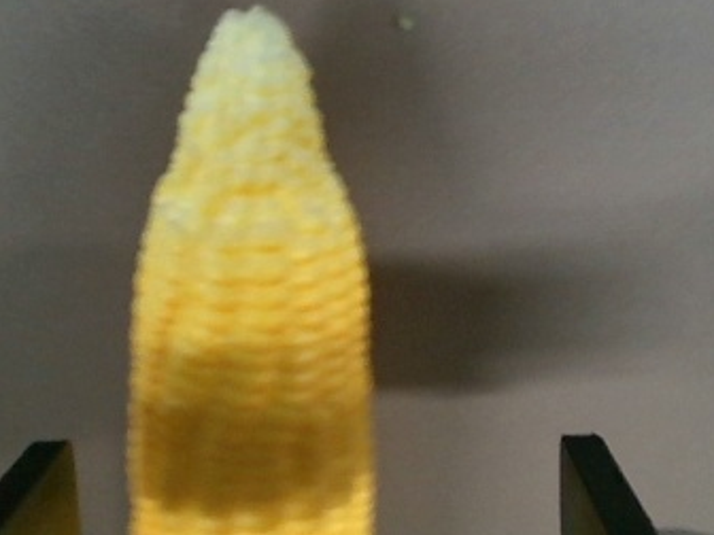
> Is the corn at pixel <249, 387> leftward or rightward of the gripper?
left
